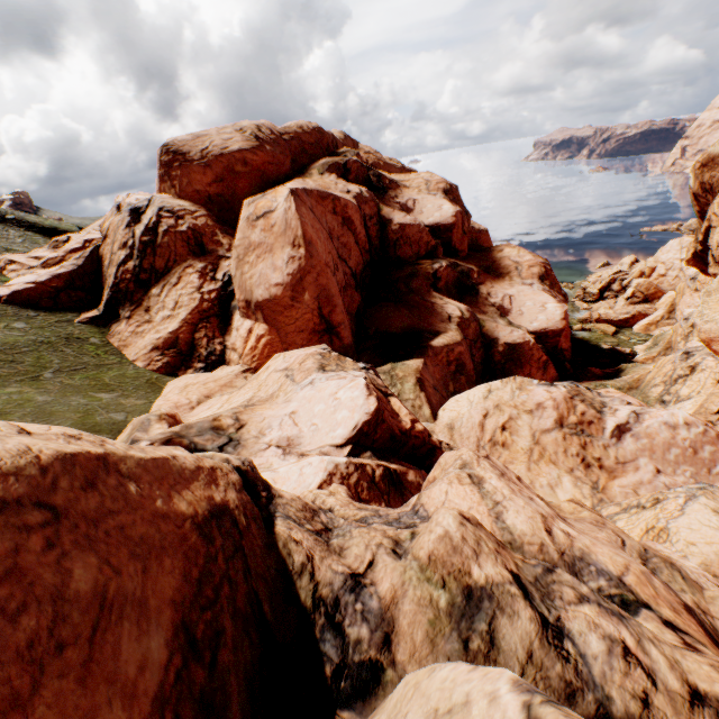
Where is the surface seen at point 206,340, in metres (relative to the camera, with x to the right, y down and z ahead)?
(-12.48, -1.51, 29.25)

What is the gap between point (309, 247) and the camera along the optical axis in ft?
78.5

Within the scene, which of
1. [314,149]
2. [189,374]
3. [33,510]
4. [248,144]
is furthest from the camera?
[314,149]

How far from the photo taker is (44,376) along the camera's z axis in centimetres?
2397

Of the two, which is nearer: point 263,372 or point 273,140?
point 263,372

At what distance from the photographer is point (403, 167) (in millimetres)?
57531

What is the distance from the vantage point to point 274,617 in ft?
9.31

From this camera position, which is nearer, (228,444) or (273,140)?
(228,444)

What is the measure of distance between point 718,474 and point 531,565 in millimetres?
19076

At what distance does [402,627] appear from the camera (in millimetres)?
2854

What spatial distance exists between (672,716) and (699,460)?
18.8 metres

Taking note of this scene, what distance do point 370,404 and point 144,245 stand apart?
28136 millimetres

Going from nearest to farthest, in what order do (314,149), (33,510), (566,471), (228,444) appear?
(33,510)
(228,444)
(566,471)
(314,149)

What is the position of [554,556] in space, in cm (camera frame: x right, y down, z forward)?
(203, 206, 375)

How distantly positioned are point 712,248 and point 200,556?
37.1 metres

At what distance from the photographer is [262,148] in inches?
1368

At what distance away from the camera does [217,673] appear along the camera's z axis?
7.20 feet

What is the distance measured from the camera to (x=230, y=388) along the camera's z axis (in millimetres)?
24297

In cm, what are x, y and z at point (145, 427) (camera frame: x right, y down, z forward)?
(-905, 287, 1520)

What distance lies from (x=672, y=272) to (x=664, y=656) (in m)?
68.0

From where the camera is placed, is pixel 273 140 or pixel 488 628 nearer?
pixel 488 628

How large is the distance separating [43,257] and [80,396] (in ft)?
80.4

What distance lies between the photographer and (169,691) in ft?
6.17
